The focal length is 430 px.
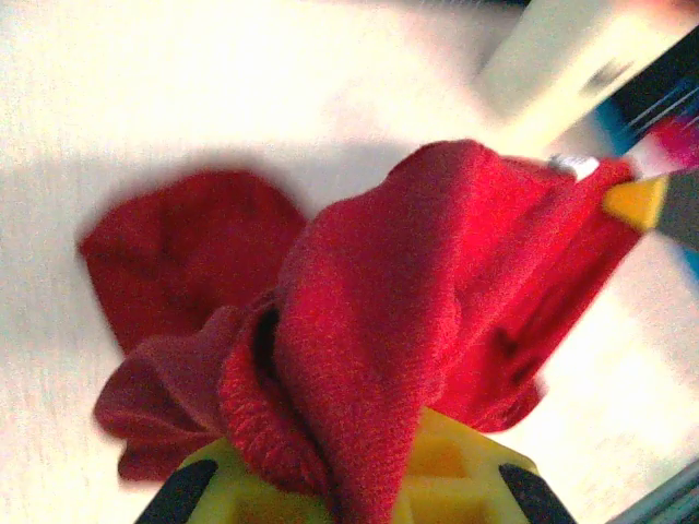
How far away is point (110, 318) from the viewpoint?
1.020 ft

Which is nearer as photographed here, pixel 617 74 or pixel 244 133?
pixel 244 133

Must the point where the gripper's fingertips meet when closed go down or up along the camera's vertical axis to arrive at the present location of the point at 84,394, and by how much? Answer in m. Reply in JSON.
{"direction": "down", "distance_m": 0.058}

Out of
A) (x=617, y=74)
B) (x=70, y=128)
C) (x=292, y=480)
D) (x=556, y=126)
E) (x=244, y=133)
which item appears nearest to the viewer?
(x=292, y=480)

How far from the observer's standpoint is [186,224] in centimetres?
35.3

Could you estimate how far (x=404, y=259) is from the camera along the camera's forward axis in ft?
0.266

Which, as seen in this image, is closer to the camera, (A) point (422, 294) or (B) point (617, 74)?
(A) point (422, 294)

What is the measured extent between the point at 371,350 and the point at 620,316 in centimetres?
56.2

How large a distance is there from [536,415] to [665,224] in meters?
0.230

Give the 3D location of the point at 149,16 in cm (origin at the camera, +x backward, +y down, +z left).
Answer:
(-45.0, -26.2, 21.5)

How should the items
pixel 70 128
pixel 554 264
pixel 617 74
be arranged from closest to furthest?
pixel 554 264, pixel 70 128, pixel 617 74

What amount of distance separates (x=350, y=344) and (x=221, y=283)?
0.286 meters

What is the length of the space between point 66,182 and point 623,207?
420mm

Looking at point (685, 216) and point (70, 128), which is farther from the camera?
point (70, 128)

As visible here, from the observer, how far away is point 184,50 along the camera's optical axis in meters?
0.447

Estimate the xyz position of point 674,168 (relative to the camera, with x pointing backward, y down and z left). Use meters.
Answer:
(-0.519, -0.115, -0.401)

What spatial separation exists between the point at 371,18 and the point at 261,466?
65.0 centimetres

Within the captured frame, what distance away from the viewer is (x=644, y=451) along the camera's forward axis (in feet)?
1.456

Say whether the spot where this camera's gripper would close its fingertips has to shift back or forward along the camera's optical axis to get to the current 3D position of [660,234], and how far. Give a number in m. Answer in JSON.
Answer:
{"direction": "forward", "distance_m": 0.174}

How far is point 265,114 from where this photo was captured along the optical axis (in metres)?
0.451

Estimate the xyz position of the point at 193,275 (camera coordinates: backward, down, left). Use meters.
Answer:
(-0.336, 0.011, 0.123)

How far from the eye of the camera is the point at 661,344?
0.524 meters

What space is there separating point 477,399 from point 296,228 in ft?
0.678

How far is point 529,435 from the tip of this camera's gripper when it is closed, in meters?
0.376

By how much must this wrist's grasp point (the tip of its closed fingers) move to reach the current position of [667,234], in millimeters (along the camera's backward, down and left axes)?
(-172, -51, -199)

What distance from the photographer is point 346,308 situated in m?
0.075

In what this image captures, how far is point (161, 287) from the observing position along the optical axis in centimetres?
32.7
